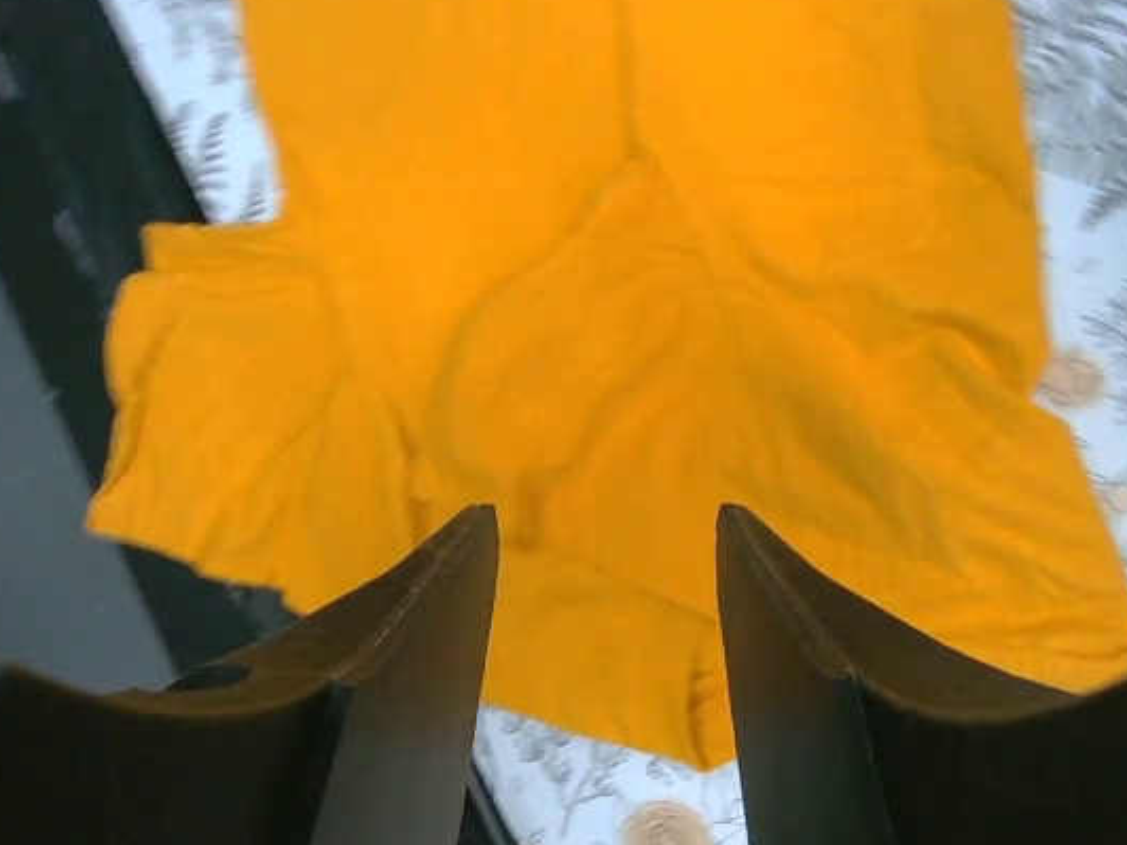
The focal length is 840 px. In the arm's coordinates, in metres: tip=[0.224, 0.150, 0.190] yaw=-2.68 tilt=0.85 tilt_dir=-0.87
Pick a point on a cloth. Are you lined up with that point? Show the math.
Cloth: at (651, 238)
Where the gripper would land, going straight down: (730, 443)
Gap right in the image ≈ -0.031 m
Gap up in the image ≈ 0.078 m
Image right, in the arm's axes = (cos(yaw), sin(yaw)) = (cos(-2.68), sin(-2.68)) = (-0.895, -0.445)
Image up, in the arm's axes = (-sin(yaw), cos(yaw)) = (0.445, -0.895)
Move = gap right × image right + gap up × image up = -0.031 × (-0.895, -0.445) + 0.078 × (0.445, -0.895) = (0.062, -0.056) m
New position = tip + move = (0.224, 0.150) + (0.062, -0.056) = (0.286, 0.094) m
Length of the move = √(0.062² + (-0.056)²) = 0.084 m
Lined up (within 0.02 m)? 0.084 ≥ 0.02, so no
